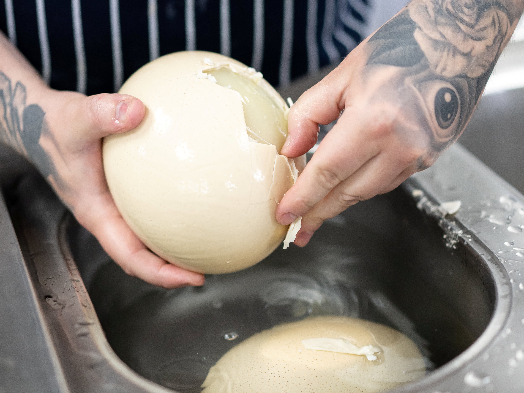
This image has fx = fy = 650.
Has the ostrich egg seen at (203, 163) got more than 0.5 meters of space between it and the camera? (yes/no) no
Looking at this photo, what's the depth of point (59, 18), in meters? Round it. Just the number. 0.50
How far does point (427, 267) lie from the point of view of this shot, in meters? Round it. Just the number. 0.46
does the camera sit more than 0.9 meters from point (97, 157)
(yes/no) no
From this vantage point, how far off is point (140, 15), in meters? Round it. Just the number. 0.52
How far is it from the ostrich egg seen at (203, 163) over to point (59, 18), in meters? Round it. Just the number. 0.22
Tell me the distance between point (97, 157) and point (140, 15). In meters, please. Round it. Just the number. 0.15
